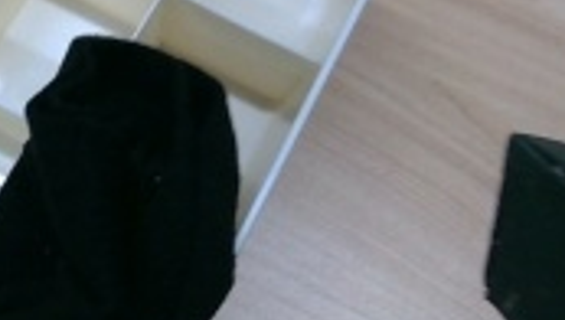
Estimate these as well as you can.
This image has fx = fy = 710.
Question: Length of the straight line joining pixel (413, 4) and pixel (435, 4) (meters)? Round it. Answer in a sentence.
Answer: The actual distance between pixel (413, 4) and pixel (435, 4) is close to 0.01 meters.

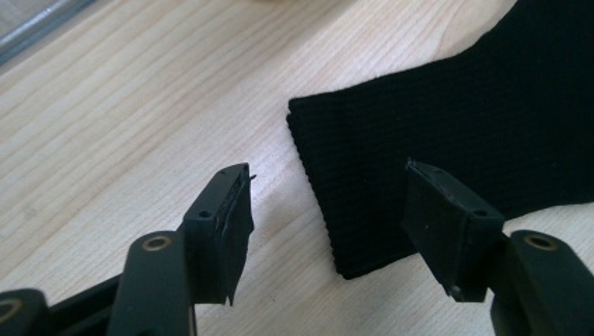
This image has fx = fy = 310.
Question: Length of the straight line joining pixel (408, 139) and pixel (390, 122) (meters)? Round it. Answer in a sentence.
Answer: The actual distance between pixel (408, 139) and pixel (390, 122) is close to 0.01 meters.

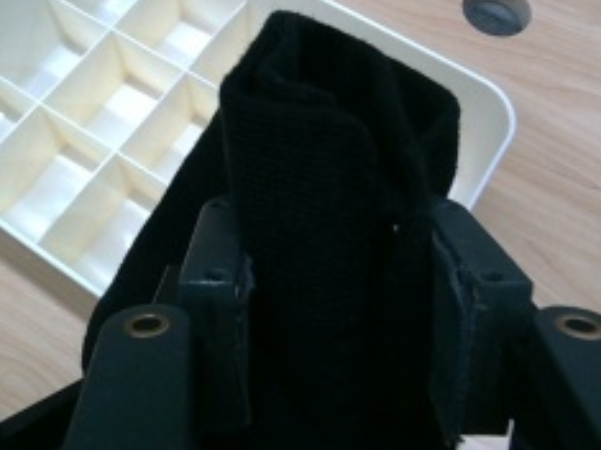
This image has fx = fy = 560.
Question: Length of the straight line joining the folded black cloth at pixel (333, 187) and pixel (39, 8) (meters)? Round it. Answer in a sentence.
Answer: The actual distance between the folded black cloth at pixel (333, 187) and pixel (39, 8) is close to 0.34 meters.

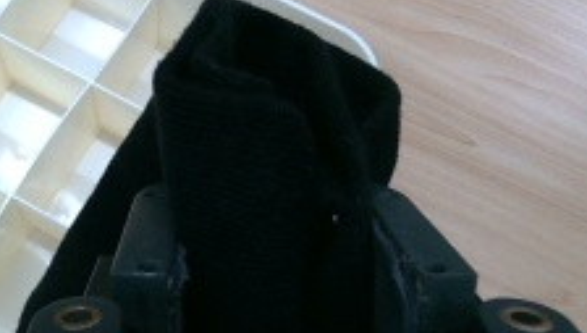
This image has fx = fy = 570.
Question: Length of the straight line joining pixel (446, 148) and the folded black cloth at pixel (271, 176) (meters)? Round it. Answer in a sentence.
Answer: The actual distance between pixel (446, 148) and the folded black cloth at pixel (271, 176) is close to 0.27 meters.

